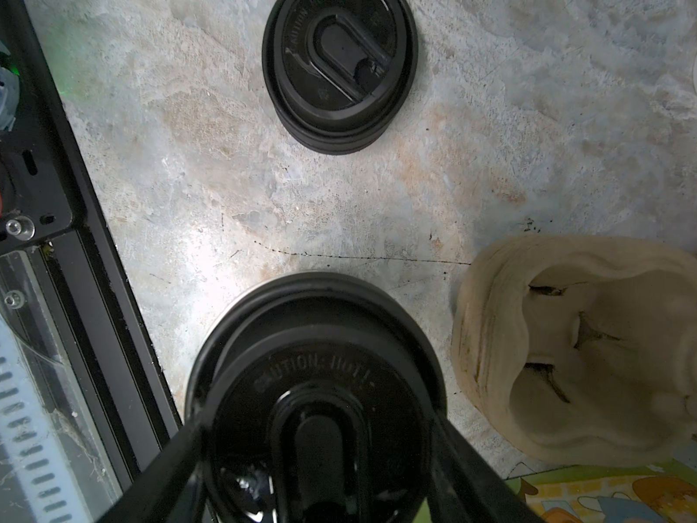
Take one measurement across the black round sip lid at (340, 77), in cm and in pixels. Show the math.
Actual span ≈ 8.6 cm
Edges: (264, 77), (413, 77)
Apparent span = 413 − 264 = 149 px
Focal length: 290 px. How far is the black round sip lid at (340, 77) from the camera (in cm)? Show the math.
Distance = focal length × actual span / apparent span = 290 × 8.6 / 149 = 16.7 cm
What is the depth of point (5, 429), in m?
0.216
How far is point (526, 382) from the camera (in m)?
0.173
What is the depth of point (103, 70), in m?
0.198
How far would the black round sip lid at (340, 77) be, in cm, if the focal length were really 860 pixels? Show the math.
Distance = focal length × actual span / apparent span = 860 × 8.6 / 149 = 49.6 cm
